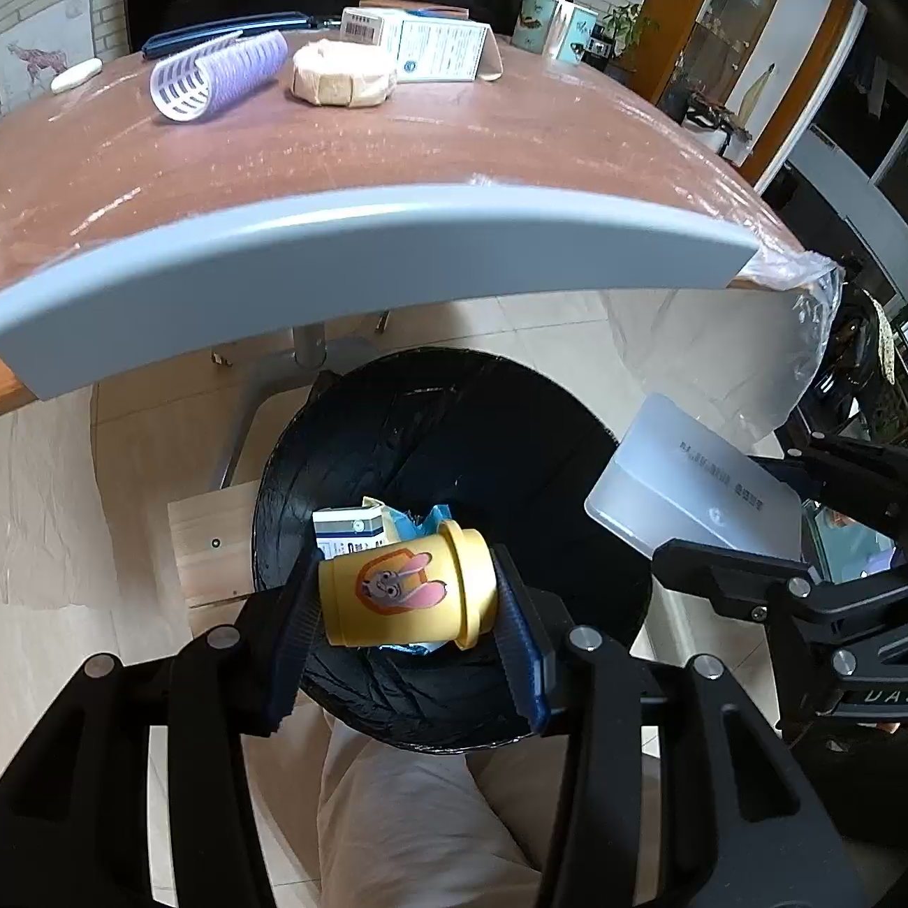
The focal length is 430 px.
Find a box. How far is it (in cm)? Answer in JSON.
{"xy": [349, 528], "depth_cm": 29.1}
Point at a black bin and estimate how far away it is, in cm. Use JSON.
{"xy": [476, 448], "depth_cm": 31.3}
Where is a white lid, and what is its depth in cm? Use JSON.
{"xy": [696, 482], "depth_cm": 11.1}
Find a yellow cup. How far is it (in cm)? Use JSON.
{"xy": [407, 594], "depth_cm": 9.6}
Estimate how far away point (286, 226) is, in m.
0.083
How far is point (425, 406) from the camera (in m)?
0.282
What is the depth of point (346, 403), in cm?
25.3
